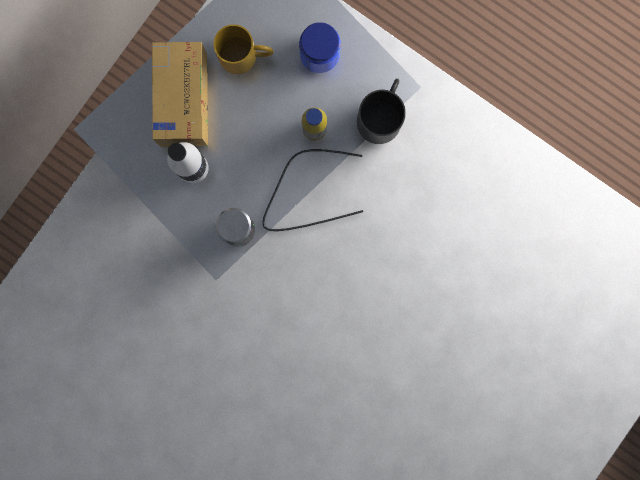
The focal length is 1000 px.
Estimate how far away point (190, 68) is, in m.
1.874
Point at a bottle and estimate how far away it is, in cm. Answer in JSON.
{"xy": [314, 123], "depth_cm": 183.0}
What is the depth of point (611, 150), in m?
2.721
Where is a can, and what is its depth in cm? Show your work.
Pixel: (235, 227)
Endpoints: (224, 241), (245, 213)
Apparent size = sqrt((245 - 224)^2 + (241 - 213)^2) = 35 px
True size ≈ 6.4 cm
Depth = focal length * true size / apparent size = 1000 * 6.4 / 35 = 182.9 cm
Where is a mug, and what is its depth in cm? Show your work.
Pixel: (237, 49)
Endpoints: (216, 34), (253, 62)
Apparent size = sqrt((253 - 216)^2 + (62 - 34)^2) = 46 px
True size ≈ 8.8 cm
Depth = focal length * true size / apparent size = 1000 * 8.8 / 46 = 191.3 cm
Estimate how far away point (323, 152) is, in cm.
196.1
